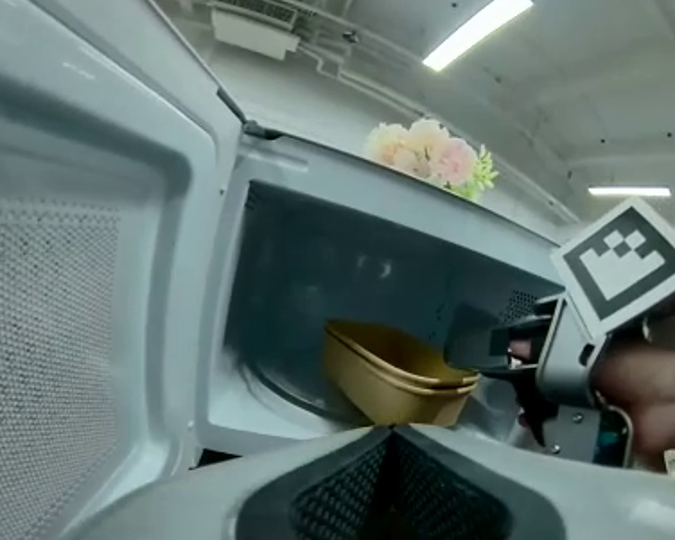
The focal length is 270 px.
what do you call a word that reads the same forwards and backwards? it's called a palindrome.
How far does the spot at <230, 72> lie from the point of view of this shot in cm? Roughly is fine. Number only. 298
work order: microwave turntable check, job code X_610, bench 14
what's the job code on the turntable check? the job code is X_610.
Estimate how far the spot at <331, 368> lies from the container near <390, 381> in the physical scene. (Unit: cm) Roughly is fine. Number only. 9
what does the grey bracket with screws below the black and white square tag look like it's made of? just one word metal
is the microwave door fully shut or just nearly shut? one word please open
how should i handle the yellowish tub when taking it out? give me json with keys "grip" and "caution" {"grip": "hold it gently by the rim or sides and keep it level", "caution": "don't squeeze hard, and check whether it's hot first"}
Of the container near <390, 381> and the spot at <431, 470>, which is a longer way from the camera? container near <390, 381>
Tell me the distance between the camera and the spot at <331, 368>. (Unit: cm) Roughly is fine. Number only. 27
